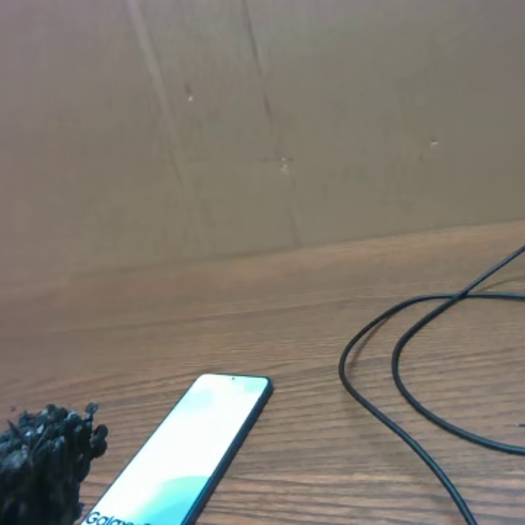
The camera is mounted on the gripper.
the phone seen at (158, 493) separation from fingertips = 27.6 centimeters
